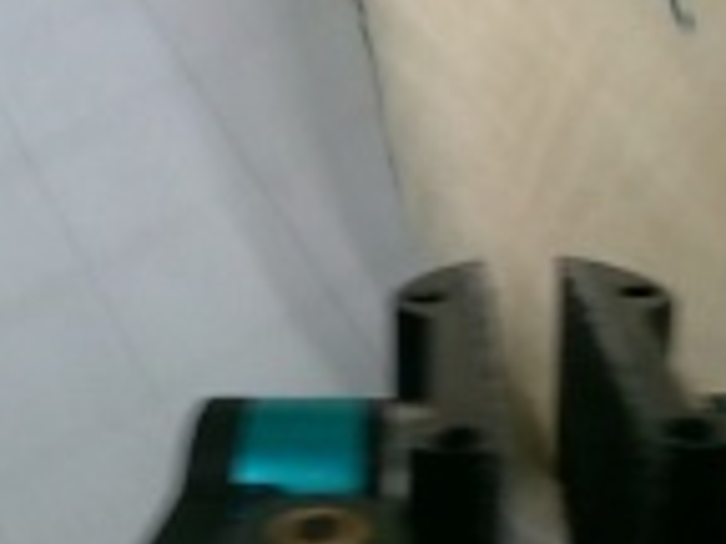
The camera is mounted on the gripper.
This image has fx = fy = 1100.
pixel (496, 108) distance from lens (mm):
136
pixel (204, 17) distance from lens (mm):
168
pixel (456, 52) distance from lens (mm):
138
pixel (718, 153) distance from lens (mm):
140
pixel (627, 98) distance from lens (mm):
139
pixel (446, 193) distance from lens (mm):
130
